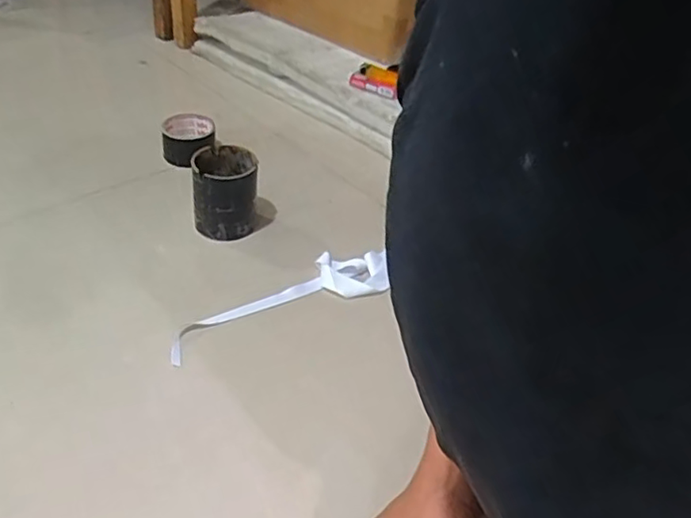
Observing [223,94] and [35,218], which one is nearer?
[35,218]

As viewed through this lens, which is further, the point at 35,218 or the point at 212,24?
the point at 212,24

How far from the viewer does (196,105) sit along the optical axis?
1.04 meters

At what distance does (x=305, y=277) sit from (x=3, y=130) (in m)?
0.63

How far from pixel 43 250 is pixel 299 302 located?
12.54 inches

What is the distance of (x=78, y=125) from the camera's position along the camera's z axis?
0.95m

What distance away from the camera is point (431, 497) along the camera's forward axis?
1.337 feet

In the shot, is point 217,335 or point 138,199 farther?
point 138,199

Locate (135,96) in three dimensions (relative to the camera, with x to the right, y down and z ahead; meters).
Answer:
(-0.377, -0.292, 1.038)

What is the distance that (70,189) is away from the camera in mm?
795

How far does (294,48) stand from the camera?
110.3cm

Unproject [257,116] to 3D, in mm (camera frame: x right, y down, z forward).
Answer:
(-158, -250, 1053)

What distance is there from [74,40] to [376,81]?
651 millimetres

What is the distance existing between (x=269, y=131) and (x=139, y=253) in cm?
38.8

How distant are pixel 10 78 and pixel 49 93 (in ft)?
0.46

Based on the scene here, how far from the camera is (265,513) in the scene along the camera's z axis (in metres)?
0.48

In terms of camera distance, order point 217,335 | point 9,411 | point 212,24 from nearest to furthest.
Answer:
1. point 9,411
2. point 217,335
3. point 212,24

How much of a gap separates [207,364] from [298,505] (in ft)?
0.58

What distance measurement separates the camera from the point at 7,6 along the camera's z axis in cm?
123.7

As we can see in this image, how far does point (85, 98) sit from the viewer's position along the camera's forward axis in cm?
99.1

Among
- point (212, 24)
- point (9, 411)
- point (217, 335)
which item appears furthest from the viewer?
point (212, 24)

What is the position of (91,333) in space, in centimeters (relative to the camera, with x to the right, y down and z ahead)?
(-27.3, 8.0, 60.9)

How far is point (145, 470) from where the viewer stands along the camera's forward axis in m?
0.49
